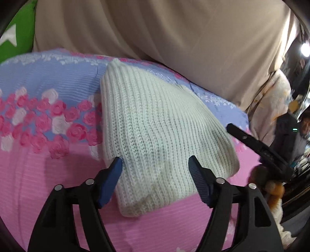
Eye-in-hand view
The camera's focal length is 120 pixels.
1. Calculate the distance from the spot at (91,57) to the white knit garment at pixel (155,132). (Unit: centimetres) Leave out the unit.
29.4
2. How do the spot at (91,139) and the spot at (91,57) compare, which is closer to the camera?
spot at (91,139)
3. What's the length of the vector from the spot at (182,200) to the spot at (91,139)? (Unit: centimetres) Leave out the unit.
18.1
